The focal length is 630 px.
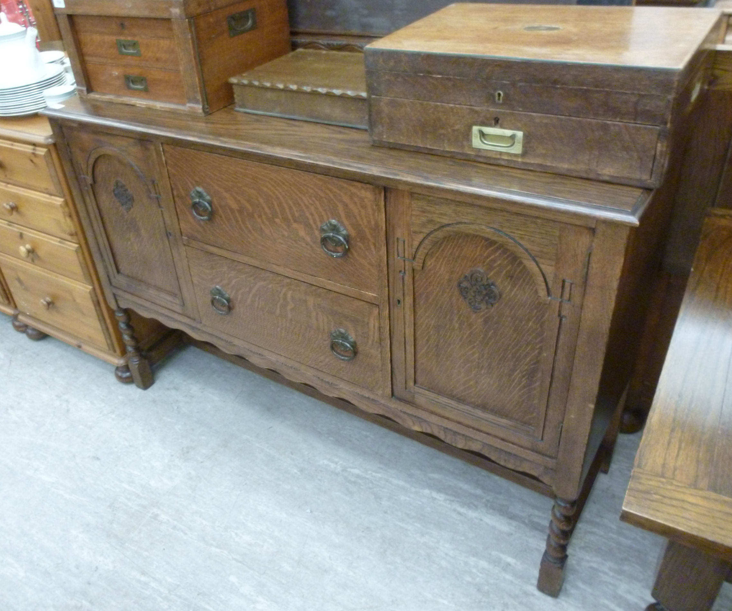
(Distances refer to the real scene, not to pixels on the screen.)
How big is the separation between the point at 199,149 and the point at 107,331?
925 mm

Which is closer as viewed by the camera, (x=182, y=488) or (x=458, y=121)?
(x=458, y=121)

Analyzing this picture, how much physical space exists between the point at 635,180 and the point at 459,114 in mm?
308

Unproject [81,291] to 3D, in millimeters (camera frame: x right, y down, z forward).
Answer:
(-894, -45, 1987)

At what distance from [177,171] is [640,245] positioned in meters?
1.00

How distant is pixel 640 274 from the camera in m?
1.23

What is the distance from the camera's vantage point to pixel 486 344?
1219 millimetres

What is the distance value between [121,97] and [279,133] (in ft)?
1.74

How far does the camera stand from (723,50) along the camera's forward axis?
122 cm

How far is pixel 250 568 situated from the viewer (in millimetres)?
1545

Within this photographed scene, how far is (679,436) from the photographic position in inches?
31.3

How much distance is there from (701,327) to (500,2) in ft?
3.01

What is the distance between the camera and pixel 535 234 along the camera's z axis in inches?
40.9

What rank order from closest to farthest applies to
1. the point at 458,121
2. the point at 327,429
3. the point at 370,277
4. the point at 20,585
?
1. the point at 458,121
2. the point at 370,277
3. the point at 20,585
4. the point at 327,429

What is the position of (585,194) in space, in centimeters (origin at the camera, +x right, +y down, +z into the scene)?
(34, -17, 99)

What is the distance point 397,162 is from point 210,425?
117 centimetres

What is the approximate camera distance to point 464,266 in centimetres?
116

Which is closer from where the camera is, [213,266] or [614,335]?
[614,335]

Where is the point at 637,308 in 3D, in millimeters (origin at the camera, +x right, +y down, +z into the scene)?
(582, 6, 1354)

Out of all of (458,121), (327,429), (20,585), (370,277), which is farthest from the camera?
(327,429)

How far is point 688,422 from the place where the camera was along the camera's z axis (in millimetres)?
813

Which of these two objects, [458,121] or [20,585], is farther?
[20,585]

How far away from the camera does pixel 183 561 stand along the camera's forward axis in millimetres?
1568
